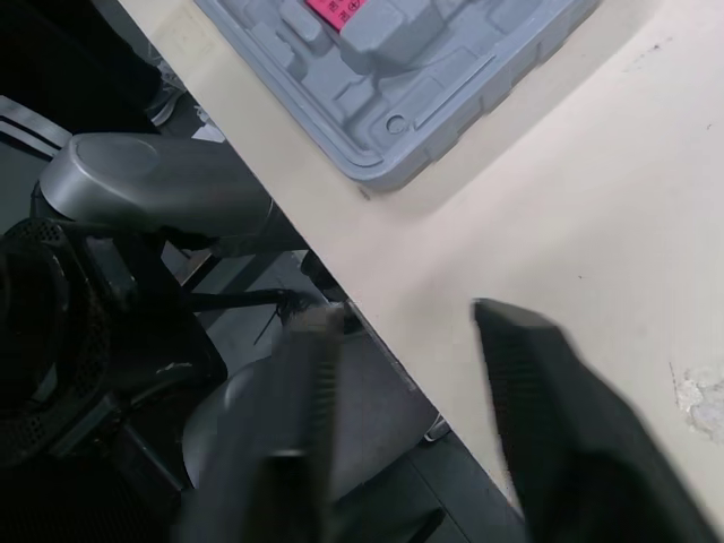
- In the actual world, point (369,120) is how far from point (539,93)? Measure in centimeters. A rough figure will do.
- approx. 6 centimetres
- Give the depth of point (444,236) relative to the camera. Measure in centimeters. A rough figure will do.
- approx. 16 centimetres
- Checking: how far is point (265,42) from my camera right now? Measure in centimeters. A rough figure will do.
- approx. 19 centimetres
